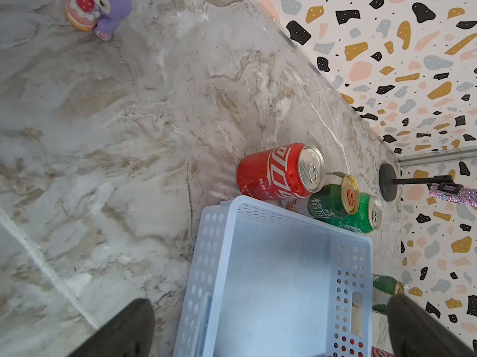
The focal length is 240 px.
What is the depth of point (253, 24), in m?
0.41
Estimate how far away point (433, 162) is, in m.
0.82
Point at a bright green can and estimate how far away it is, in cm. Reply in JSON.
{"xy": [364, 221], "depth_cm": 38.9}
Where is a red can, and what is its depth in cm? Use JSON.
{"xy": [279, 173], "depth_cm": 29.1}
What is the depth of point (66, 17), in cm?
23.0
